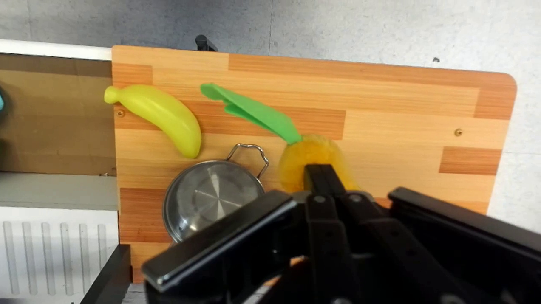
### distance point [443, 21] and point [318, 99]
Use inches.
Around 30.8in, point to point.

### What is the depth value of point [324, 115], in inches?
Its depth is about 12.5in.

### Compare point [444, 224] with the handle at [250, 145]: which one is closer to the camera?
The closer one is point [444, 224].

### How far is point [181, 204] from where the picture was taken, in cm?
It's roughly 29.2cm from the lens.

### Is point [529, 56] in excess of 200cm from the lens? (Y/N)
N.

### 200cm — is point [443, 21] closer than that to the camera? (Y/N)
Y.

